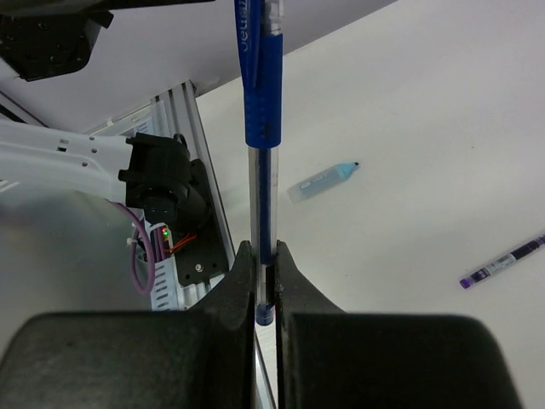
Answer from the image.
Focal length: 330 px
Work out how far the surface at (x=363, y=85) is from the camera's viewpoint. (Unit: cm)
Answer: Roughly 51.3cm from the viewpoint.
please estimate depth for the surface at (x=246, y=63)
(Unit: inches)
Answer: Close to 3.2in.
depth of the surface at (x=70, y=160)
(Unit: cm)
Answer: About 34.0cm.
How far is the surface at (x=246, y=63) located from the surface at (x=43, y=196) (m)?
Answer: I get 0.691m.
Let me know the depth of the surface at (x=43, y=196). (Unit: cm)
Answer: Its depth is about 62.7cm.
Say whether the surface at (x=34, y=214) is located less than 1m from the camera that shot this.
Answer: yes
